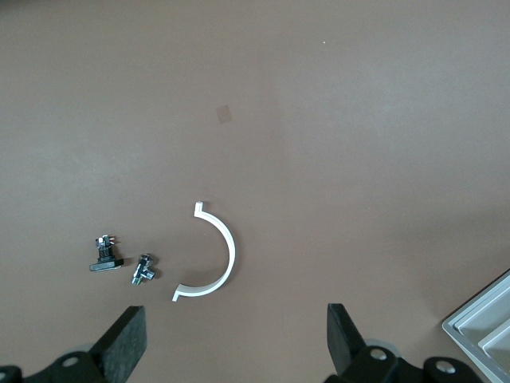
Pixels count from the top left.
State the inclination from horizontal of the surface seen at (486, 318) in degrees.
41
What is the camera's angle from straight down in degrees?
6
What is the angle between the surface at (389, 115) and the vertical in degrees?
90
